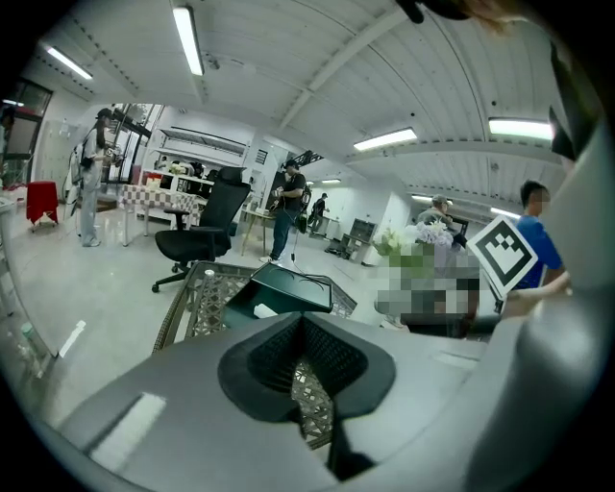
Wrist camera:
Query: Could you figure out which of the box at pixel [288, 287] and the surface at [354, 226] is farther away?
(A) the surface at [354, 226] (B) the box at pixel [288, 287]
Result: (A)
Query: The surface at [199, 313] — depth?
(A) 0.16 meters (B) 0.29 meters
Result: (B)
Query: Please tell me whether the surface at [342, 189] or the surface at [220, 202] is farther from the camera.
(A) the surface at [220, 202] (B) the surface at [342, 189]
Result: (B)
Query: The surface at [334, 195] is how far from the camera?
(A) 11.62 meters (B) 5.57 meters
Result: (B)
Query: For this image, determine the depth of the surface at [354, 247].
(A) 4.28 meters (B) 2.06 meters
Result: (A)
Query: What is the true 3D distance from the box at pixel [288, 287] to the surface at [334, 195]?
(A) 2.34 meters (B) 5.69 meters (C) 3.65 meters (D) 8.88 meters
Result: (B)
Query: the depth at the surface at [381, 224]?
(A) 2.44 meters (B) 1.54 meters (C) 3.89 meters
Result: (C)
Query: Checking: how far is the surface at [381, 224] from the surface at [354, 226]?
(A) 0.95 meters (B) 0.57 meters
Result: (A)
